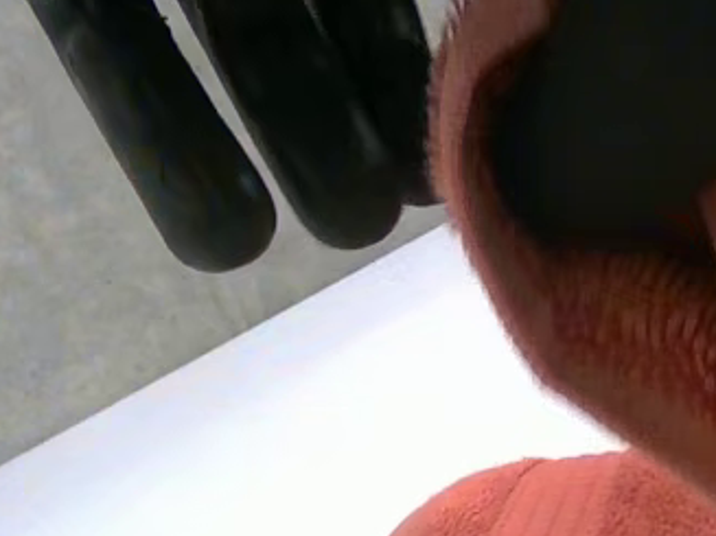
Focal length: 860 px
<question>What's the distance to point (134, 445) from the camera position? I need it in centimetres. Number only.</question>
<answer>57</answer>
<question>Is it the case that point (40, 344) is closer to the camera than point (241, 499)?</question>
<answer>no</answer>
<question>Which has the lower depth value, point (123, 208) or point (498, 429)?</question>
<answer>point (498, 429)</answer>
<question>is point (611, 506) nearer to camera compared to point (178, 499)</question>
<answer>yes</answer>
